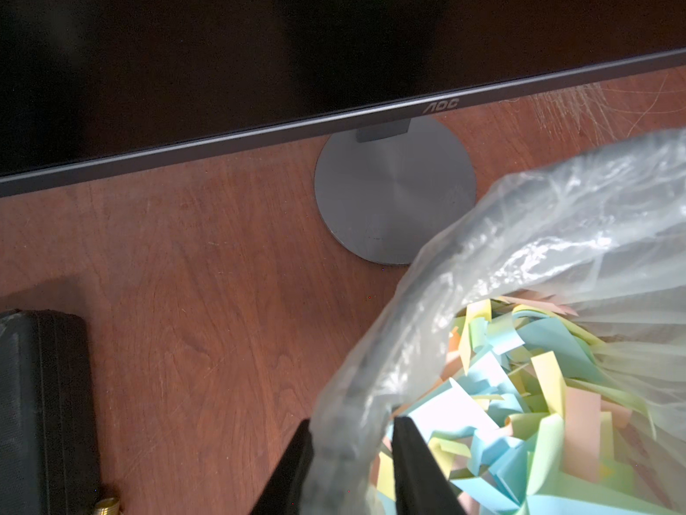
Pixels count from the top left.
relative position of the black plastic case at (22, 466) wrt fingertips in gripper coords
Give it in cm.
About 27.1 cm to the left, 15.9 cm down and 7.5 cm forward.
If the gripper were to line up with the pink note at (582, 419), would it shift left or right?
Right.
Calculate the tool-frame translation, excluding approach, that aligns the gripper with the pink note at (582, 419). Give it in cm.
Aligning the claw with the pink note at (582, 419) in the gripper frame takes 12.7 cm to the right and 6.6 cm down.
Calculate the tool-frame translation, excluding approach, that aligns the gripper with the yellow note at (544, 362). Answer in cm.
Aligning the claw with the yellow note at (544, 362) in the tool frame takes 10.9 cm to the right and 4.3 cm down.
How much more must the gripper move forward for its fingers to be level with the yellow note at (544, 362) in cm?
6.5 cm forward.
